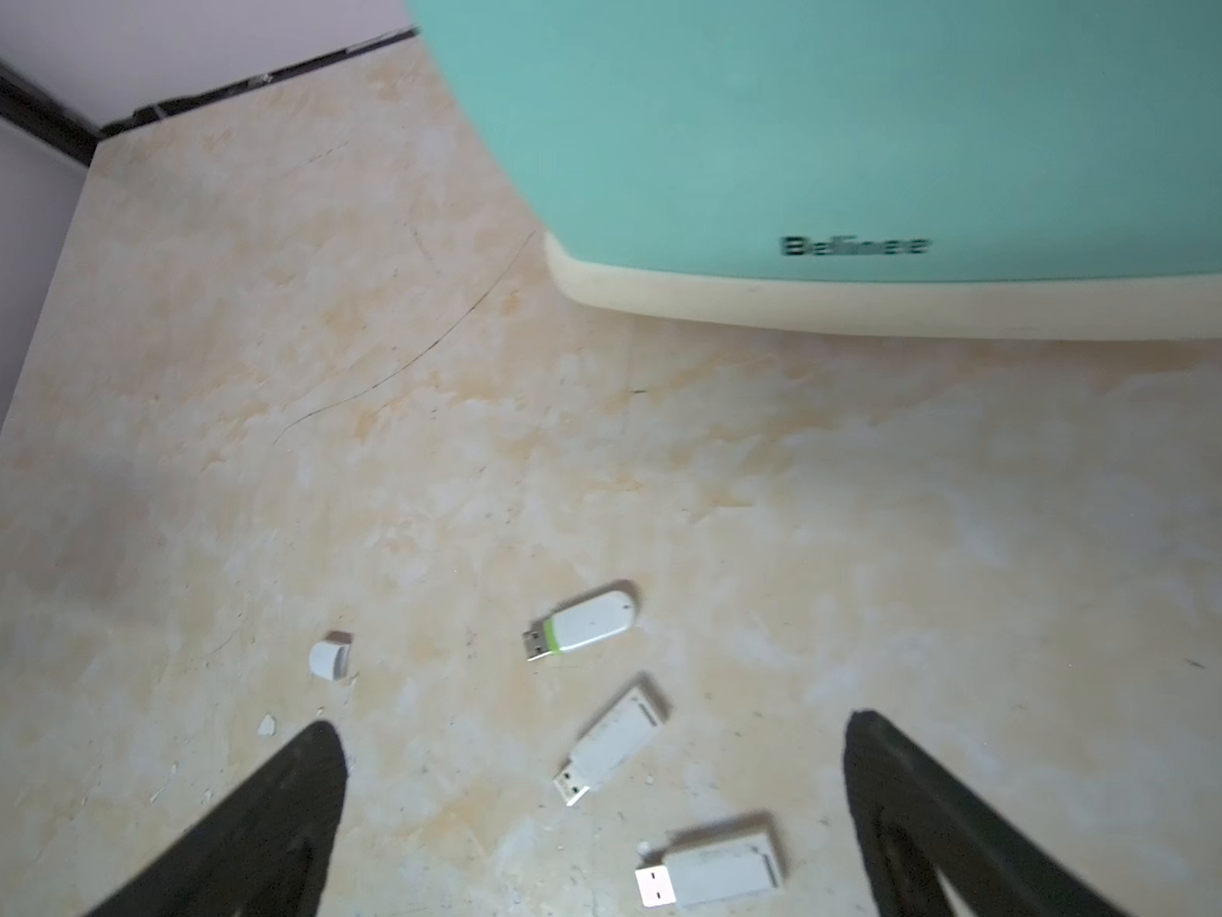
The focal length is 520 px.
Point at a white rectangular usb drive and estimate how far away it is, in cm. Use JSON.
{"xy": [622, 731], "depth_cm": 21.6}
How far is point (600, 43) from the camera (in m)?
0.131
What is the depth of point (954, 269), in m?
0.170
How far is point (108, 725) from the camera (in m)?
0.348
